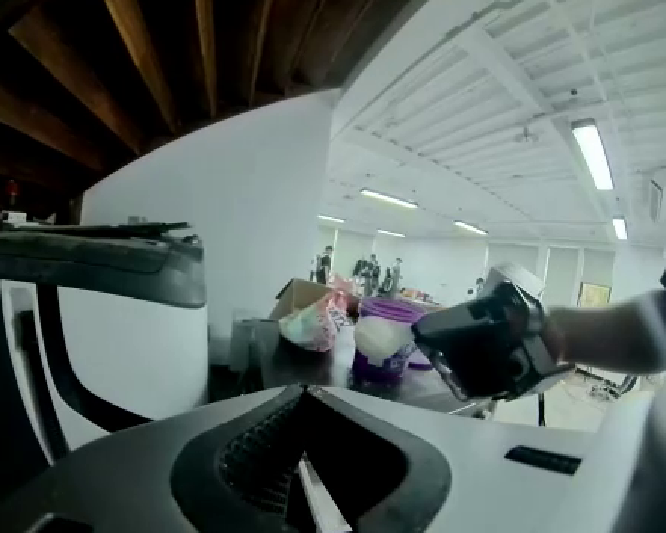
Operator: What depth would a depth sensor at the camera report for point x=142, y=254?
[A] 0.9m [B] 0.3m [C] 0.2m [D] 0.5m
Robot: [B]
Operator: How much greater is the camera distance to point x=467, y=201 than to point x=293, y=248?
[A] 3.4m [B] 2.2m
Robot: [B]
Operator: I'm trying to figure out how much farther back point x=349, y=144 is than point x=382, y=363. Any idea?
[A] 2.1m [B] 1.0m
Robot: [A]
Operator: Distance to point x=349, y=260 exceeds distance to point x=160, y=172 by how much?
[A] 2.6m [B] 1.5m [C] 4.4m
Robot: [C]
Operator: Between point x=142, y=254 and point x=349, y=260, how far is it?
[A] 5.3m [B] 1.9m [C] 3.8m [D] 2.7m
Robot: [A]
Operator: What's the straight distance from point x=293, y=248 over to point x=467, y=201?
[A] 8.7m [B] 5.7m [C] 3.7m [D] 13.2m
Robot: [C]
